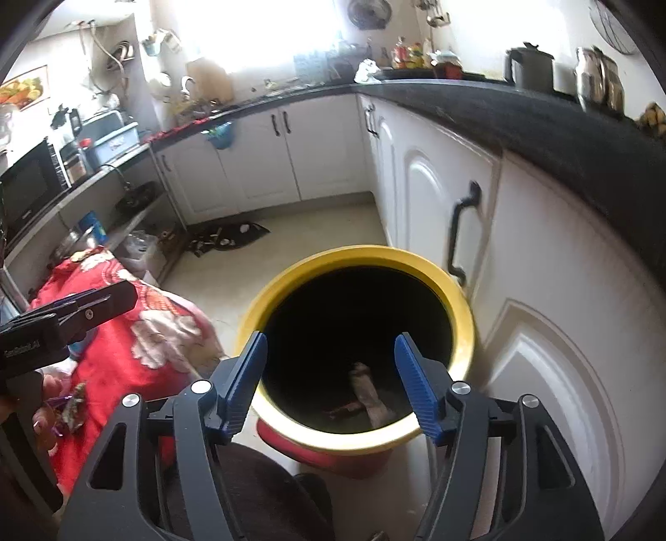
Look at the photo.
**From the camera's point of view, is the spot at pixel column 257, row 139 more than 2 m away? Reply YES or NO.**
NO

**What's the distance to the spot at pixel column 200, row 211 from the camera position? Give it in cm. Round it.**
~152 cm

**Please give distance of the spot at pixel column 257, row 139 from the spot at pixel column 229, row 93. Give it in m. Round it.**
~0.72 m

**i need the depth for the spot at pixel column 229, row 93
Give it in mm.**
~1427 mm

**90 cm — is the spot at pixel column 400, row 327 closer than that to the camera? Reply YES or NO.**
YES

